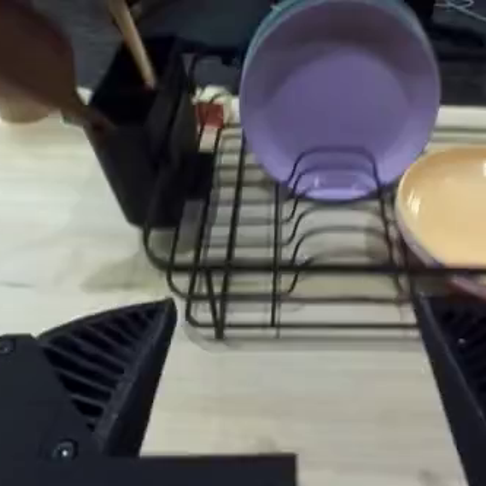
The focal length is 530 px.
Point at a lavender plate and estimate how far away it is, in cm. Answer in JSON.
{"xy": [342, 81], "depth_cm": 47.6}
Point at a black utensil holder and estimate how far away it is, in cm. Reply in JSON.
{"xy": [143, 152], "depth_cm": 38.0}
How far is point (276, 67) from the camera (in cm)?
46.7
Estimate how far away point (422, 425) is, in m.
0.360
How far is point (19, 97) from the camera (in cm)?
31.6
